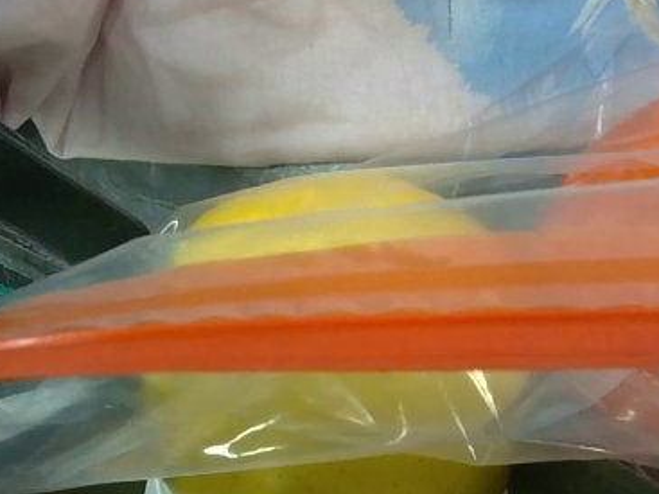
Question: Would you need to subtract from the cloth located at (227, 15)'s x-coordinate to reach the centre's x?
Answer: No

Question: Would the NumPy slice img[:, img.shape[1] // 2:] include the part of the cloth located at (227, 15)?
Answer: No

